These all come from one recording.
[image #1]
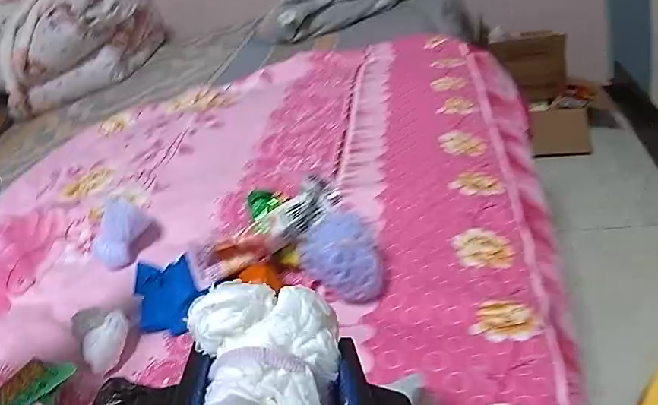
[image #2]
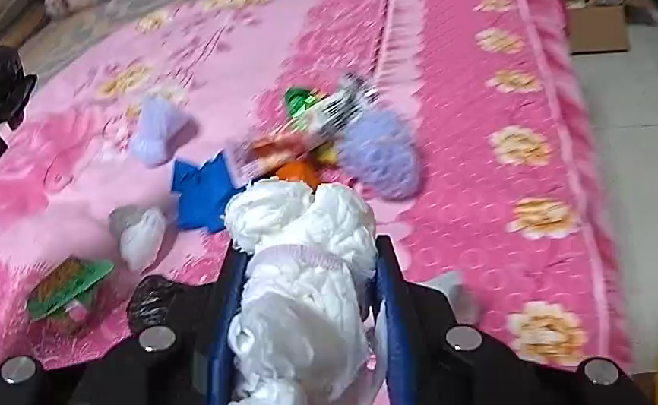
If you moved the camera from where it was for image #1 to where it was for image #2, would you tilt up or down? down
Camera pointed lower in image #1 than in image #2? no
